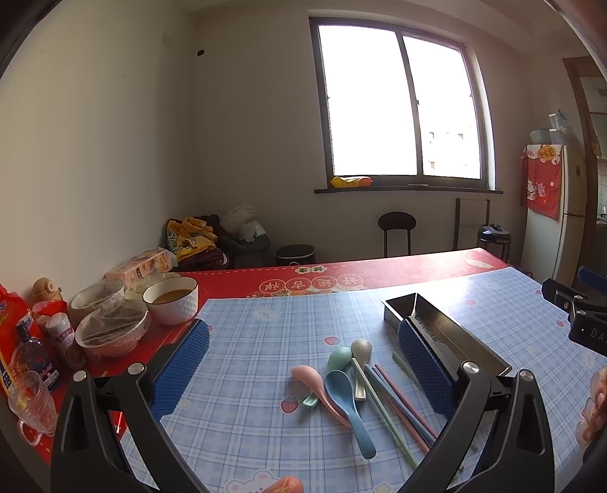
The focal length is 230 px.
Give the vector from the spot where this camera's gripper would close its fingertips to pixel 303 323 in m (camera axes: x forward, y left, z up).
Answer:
(0.345, -0.003, -0.115)

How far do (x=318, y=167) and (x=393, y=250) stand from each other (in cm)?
72.3

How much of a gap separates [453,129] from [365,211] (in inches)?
42.21

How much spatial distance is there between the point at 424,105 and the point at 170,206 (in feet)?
6.09

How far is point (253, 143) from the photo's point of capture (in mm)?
1323

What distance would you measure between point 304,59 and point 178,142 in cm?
97.2

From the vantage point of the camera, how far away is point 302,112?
4.173 feet

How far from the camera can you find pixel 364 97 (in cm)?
133.1

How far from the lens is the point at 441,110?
1.33 metres

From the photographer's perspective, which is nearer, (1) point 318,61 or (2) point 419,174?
(1) point 318,61

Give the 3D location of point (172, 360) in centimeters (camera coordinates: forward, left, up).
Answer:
(7.4, 5.1, -4.3)

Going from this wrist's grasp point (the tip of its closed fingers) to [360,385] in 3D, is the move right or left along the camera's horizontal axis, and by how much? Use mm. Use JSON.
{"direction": "right", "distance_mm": 85}

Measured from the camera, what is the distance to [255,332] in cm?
45.2

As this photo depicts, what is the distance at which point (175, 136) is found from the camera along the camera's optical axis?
108.9cm

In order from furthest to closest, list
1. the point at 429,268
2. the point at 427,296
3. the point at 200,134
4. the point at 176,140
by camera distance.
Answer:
1. the point at 200,134
2. the point at 176,140
3. the point at 429,268
4. the point at 427,296

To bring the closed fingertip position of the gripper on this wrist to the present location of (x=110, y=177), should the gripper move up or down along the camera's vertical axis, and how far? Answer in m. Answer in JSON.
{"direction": "up", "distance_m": 0.312}

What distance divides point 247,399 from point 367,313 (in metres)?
0.31

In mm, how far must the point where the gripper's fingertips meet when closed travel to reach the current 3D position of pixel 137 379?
93

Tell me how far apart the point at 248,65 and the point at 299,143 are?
0.68 m

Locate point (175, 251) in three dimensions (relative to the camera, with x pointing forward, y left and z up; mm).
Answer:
(917, 552, 0)

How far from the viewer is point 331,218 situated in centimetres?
145.1

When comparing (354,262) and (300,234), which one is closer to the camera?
(354,262)

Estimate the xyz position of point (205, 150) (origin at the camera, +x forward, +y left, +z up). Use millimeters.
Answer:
(1317, 619, 657)

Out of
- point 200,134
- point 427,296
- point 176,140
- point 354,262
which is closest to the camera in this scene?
point 427,296

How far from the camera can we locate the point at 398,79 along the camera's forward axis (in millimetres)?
1264

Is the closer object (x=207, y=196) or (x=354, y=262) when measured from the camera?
(x=354, y=262)

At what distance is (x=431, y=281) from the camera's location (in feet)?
1.90
